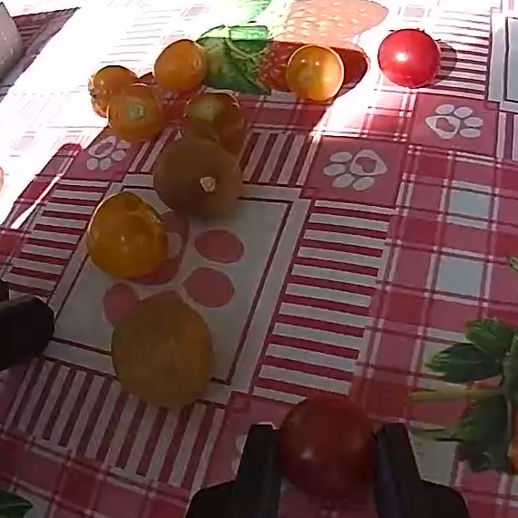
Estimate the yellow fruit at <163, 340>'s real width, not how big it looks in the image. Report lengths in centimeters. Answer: 2.7 cm.
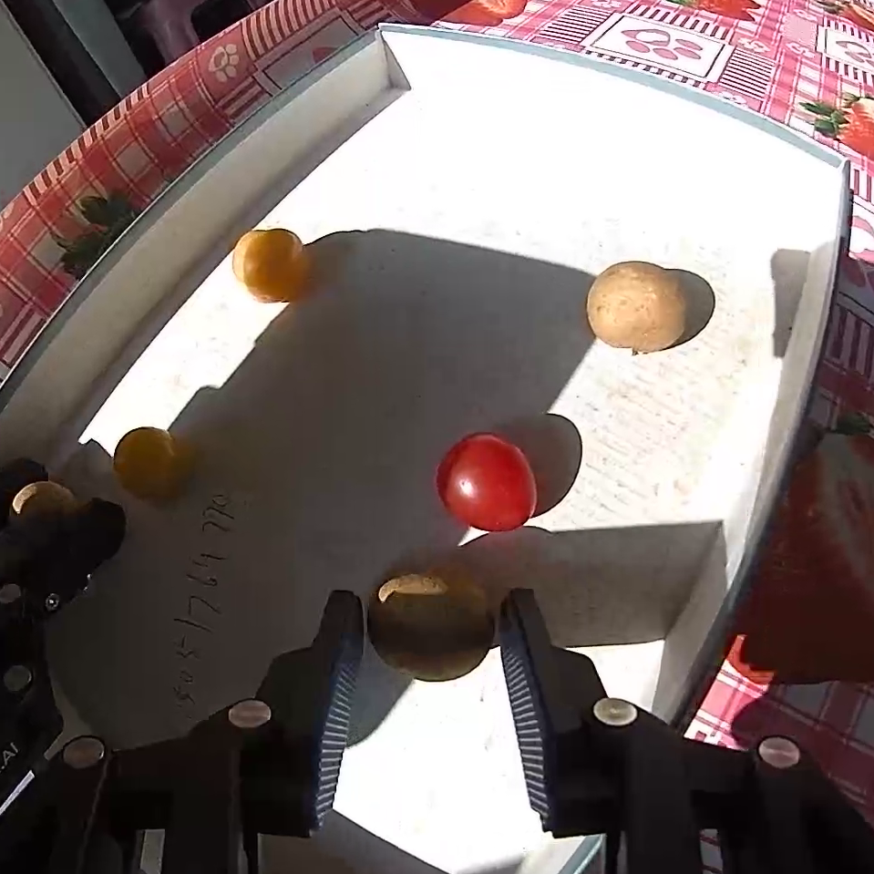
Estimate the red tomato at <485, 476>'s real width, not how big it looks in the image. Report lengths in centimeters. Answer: 2.2 cm.
